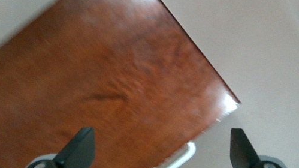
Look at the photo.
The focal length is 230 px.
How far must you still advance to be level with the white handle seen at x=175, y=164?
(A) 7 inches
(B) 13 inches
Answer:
A
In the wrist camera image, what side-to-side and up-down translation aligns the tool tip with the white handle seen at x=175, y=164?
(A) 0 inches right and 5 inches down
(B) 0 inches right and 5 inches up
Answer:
A
